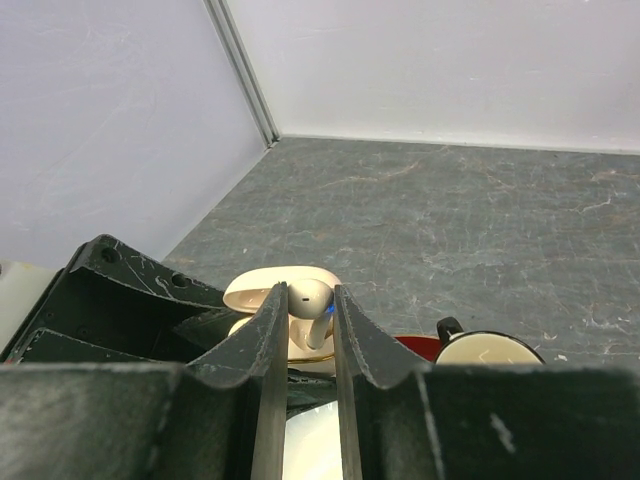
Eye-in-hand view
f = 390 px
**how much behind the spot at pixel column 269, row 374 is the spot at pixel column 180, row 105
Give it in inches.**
Around 26.5 inches.

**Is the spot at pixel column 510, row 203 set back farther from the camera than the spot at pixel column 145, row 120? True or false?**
False.

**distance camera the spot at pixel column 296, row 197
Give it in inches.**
Around 27.7 inches.

